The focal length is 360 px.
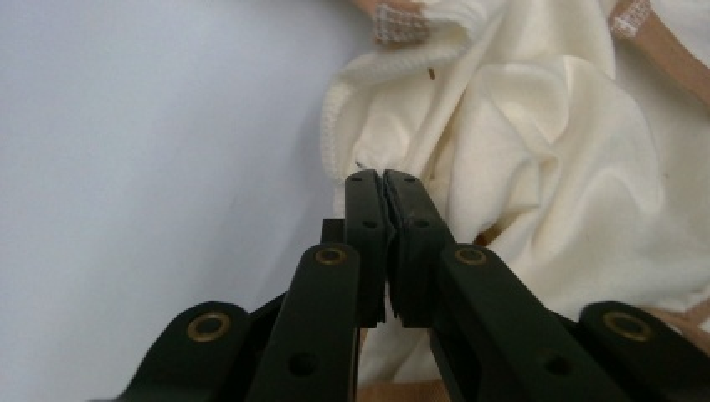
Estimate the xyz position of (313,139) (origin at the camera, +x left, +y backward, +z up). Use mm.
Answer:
(14, -126, 21)

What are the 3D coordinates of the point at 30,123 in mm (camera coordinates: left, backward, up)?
(118, -131, 28)

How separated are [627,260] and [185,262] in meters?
0.15

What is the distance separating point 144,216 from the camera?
126 millimetres

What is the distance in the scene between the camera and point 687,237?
0.444 ft

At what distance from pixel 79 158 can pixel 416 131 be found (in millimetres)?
120

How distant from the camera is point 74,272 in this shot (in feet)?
0.40

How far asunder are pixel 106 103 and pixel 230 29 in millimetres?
53

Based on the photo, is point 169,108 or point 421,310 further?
point 169,108

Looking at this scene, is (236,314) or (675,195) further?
(675,195)

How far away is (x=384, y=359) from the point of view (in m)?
0.10

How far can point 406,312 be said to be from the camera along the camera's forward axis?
86 millimetres

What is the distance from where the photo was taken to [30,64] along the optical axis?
135mm

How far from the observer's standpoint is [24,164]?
0.423ft

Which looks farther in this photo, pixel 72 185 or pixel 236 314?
pixel 72 185

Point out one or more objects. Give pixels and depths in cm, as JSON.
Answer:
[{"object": "cream cloth", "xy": [535, 151], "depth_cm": 13.2}]

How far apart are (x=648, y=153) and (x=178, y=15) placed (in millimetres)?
184

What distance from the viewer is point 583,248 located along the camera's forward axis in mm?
128
